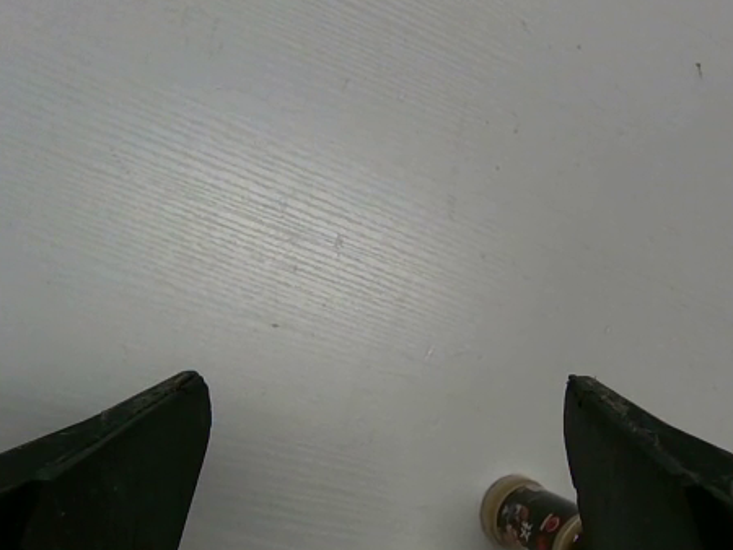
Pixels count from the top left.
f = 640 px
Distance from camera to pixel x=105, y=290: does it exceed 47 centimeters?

no

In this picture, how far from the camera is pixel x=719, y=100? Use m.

0.397 meters

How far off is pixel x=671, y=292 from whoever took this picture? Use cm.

37.9 centimeters

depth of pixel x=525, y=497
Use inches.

12.4 inches

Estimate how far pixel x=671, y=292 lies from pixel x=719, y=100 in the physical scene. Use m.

0.128 meters

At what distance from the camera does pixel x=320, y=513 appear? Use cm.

31.1 centimeters

